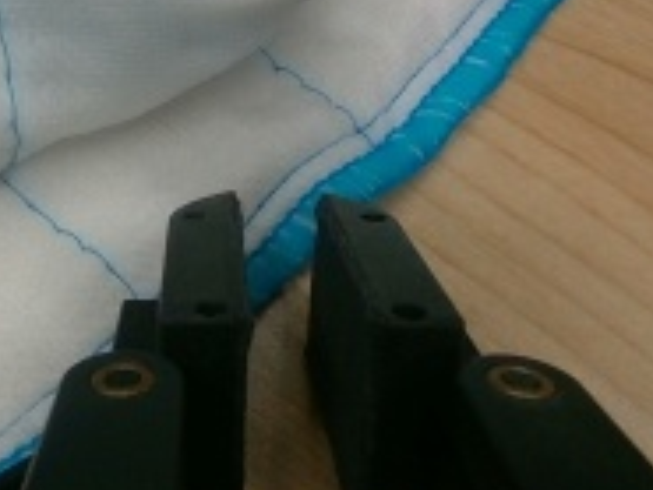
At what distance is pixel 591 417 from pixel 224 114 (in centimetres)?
7.4

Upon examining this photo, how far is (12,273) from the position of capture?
0.095 metres

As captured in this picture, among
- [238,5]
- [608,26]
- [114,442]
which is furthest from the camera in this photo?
[608,26]

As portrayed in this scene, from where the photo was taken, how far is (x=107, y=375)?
6.7 centimetres

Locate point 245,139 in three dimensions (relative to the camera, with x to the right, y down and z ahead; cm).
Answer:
(-1.3, -1.7, 12.1)

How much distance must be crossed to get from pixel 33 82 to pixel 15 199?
0.062 ft

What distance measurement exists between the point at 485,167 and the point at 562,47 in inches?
1.21

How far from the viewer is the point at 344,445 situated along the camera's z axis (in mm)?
84

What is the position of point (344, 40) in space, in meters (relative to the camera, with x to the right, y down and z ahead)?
(0.003, -0.037, 0.138)

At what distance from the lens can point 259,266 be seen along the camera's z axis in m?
0.103

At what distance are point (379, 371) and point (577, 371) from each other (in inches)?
2.15

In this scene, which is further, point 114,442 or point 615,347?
point 615,347

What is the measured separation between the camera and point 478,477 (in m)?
0.066

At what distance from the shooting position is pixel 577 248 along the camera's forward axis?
0.417 ft

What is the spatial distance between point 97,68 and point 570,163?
80 millimetres

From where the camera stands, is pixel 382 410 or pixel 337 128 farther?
pixel 337 128

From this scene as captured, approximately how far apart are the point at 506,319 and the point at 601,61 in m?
0.054

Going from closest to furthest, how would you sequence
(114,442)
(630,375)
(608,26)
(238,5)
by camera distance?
(114,442) < (238,5) < (630,375) < (608,26)

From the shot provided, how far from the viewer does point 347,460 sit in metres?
0.083

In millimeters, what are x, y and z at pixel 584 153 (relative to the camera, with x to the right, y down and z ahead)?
(42, -15, 135)

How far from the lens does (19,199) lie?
10.1 cm

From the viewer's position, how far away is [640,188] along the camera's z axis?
0.438 feet

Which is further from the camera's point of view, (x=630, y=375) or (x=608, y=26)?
(x=608, y=26)
